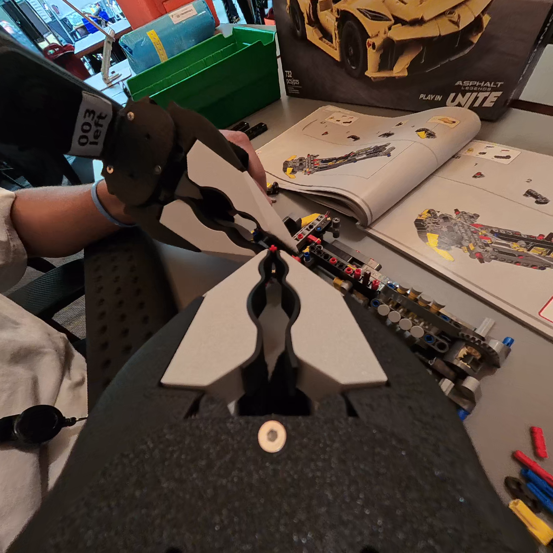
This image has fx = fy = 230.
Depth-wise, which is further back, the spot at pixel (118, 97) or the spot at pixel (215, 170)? spot at pixel (118, 97)
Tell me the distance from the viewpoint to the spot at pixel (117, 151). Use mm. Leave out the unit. 170
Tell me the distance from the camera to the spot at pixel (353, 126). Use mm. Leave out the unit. 376
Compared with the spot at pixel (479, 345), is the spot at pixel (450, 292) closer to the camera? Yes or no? no
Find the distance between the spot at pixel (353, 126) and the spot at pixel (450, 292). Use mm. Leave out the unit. 313
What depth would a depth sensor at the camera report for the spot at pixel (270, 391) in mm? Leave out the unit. 193
